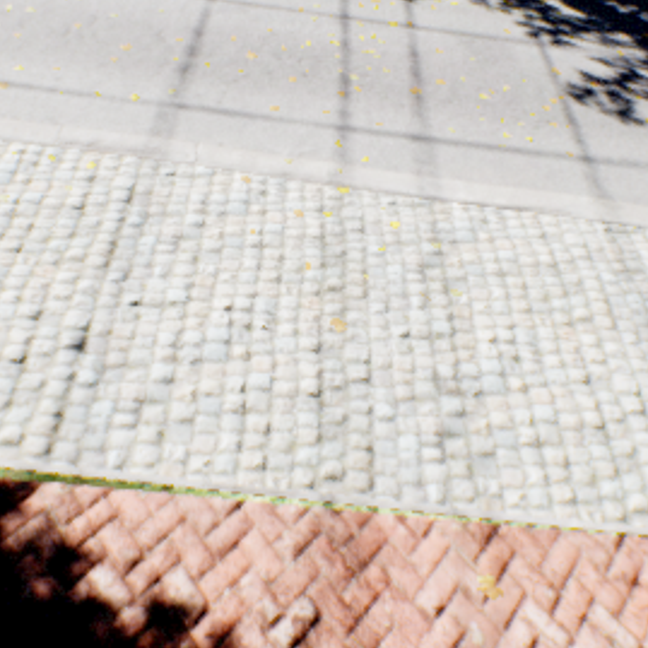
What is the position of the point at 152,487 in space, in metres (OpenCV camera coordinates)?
(-1.12, 1.02, 5.17)

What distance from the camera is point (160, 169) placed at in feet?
23.3

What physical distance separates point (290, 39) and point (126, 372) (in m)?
5.42

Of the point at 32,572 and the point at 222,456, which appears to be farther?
the point at 222,456

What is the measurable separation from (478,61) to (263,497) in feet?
22.0

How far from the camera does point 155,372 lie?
5606 mm

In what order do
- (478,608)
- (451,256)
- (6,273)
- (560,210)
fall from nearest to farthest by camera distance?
(478,608), (6,273), (451,256), (560,210)

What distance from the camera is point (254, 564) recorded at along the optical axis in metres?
4.79

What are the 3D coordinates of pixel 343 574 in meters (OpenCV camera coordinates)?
(0.10, 1.44, 4.85)

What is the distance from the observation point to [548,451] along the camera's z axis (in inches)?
226

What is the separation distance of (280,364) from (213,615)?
6.12ft

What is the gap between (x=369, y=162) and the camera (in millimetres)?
7726

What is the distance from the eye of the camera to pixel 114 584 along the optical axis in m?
4.55

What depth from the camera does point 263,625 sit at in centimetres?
453

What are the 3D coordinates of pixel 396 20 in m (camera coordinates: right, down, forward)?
(0.98, -4.15, 10.05)

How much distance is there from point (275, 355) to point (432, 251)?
190cm

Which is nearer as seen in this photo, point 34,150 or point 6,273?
point 6,273

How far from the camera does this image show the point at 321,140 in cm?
785

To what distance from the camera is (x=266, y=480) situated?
5.24 meters

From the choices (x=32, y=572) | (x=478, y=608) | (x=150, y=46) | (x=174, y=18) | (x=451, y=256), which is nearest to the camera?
(x=32, y=572)

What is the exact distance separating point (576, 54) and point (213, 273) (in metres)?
6.66

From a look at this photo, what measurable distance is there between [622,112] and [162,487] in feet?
23.6

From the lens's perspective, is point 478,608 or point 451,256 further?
point 451,256
